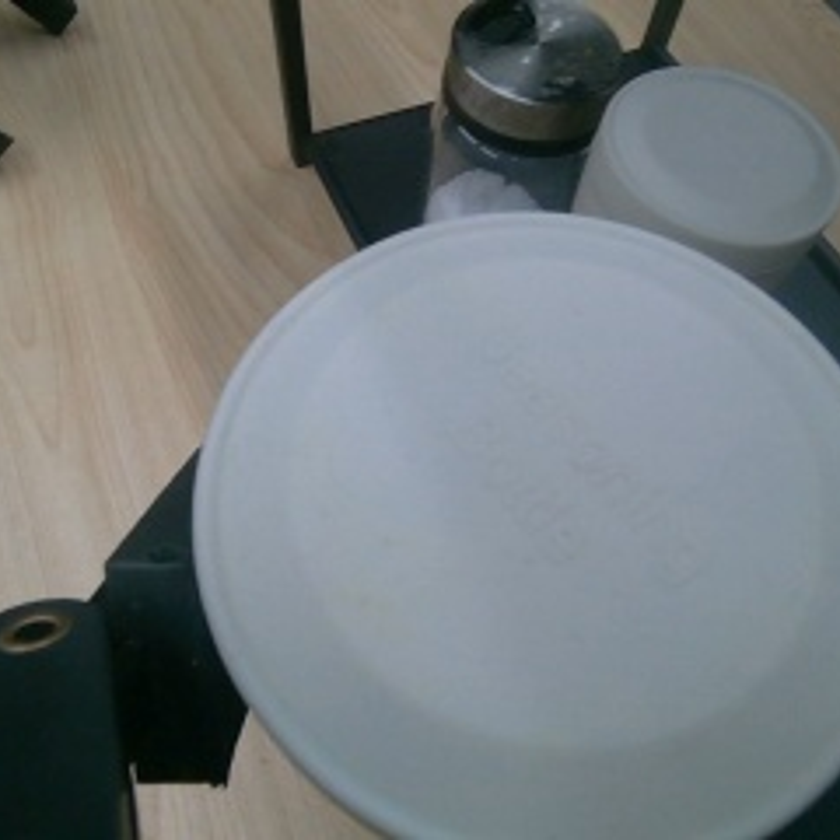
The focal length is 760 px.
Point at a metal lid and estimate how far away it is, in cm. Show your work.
Position in the image: (530, 78)
Edges: (446, 71), (617, 71)
Size in the image = 617 - 446 = 171 px
Physical size: about 5.1 cm
Distance from the camera = focal length * physical size / size in the image = 760 * 5.1 / 171 = 22.7 cm
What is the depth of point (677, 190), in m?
0.16
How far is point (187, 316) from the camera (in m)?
0.31
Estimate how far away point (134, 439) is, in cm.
28.2
